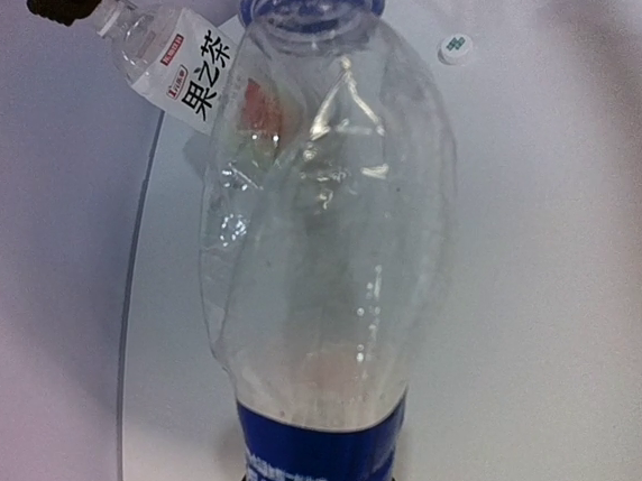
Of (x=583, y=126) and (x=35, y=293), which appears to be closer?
(x=583, y=126)

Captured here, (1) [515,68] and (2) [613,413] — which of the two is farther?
(1) [515,68]

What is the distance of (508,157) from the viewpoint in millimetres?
250

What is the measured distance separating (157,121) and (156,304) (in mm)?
335

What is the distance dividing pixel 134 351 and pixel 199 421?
0.16m

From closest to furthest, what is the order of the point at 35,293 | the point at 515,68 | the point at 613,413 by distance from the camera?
the point at 613,413, the point at 515,68, the point at 35,293

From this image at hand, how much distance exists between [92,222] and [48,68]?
260mm

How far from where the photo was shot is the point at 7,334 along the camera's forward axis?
36.3 cm

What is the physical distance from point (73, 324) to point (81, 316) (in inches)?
0.67

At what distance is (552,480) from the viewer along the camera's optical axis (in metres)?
0.17

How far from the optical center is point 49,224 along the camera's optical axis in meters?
0.44

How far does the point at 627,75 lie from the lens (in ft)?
0.67

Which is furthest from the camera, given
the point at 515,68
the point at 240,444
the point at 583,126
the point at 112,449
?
the point at 112,449

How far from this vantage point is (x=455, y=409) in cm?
22.6

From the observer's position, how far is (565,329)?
0.20m

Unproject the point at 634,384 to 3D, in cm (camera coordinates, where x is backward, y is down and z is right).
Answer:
(-16.5, 8.6, 18.9)

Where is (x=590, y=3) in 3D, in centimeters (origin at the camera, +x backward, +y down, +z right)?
(-23.0, -20.6, 23.6)

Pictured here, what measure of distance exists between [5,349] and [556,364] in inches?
22.53

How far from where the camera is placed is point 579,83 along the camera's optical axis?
8.97 inches

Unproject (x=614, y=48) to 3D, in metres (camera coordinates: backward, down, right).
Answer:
(-0.214, -0.152, 0.233)

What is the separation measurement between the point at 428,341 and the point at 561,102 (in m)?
0.20

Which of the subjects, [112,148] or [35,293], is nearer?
[35,293]

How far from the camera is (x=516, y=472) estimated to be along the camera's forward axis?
19.0 centimetres
